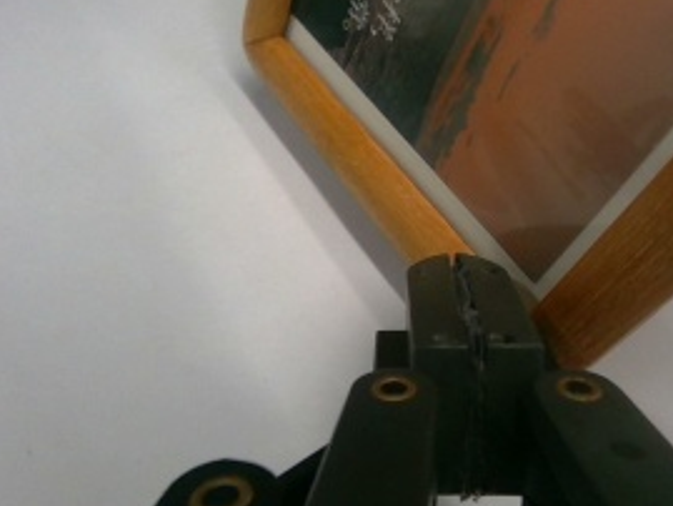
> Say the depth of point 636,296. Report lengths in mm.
Point 636,296 is at a depth of 80 millimetres.
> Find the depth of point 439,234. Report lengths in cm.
Point 439,234 has a depth from the camera of 9.5 centimetres.
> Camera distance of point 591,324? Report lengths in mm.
Point 591,324 lies at roughly 80 millimetres from the camera.
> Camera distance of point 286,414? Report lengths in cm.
Point 286,414 has a depth from the camera of 11.2 centimetres.
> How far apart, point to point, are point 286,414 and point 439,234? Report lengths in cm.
The 3D distance between point 286,414 and point 439,234 comes to 4.9 centimetres.
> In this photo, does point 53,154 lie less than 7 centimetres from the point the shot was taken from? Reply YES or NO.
NO.
